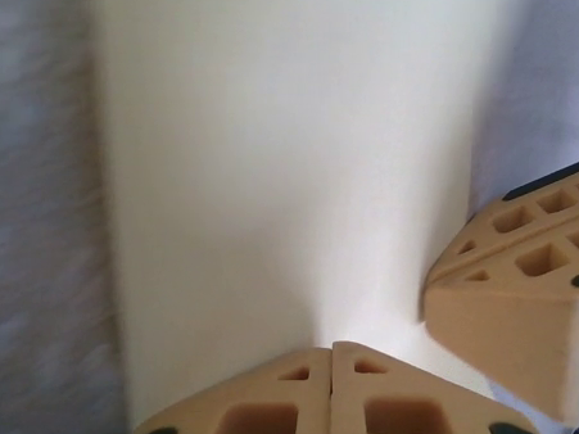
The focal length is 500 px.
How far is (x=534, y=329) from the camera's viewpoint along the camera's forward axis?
0.338 ft

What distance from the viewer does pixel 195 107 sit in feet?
0.20

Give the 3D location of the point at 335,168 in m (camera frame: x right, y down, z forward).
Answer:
(0.008, -0.008, 0.086)

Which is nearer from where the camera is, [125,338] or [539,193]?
[125,338]

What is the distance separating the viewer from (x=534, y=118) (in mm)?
154

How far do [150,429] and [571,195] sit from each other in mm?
113

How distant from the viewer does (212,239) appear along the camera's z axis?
0.230 ft

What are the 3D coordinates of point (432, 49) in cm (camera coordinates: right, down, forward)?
(2.9, -3.4, 9.8)

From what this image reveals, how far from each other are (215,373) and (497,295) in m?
0.06

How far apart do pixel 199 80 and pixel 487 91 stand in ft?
0.29

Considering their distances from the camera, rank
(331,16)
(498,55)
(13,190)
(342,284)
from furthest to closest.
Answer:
(498,55) → (342,284) → (331,16) → (13,190)

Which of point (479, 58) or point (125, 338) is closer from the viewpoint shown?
point (125, 338)

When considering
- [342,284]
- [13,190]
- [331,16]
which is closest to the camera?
[13,190]

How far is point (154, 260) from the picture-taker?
0.06 meters

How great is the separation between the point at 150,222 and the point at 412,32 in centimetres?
6.1

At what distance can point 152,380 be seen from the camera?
6.9 cm

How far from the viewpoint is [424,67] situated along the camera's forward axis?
0.10 m

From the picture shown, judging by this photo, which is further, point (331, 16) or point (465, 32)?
point (465, 32)

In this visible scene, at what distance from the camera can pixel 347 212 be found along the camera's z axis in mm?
92

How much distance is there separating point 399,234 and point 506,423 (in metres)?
0.05

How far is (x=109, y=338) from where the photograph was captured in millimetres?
63

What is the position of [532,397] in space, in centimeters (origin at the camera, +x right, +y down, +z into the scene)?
(5.4, 4.0, 11.0)

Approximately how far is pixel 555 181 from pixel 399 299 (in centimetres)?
5.9
